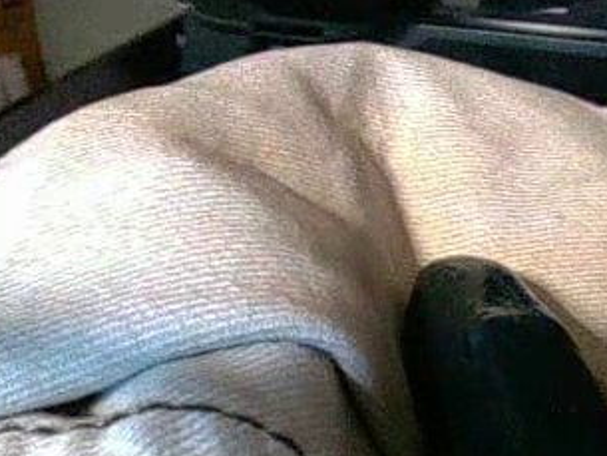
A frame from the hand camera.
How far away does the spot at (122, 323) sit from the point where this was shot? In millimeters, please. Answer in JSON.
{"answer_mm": 67}
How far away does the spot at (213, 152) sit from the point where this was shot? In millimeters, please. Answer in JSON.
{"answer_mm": 90}
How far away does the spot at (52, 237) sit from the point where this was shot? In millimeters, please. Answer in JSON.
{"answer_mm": 76}
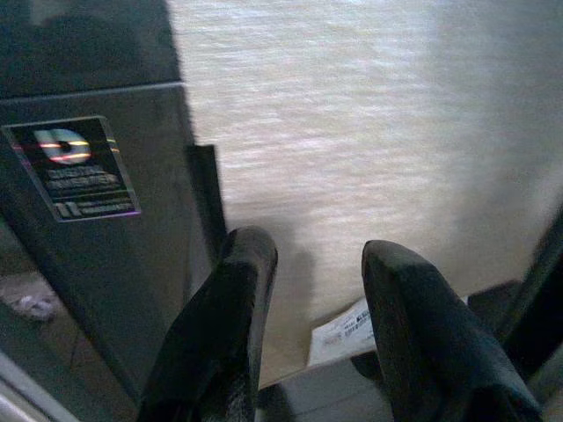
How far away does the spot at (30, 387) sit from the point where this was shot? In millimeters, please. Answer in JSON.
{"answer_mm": 255}
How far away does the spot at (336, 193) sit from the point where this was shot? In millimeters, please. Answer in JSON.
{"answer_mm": 218}
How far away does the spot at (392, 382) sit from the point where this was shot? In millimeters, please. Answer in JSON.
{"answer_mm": 74}
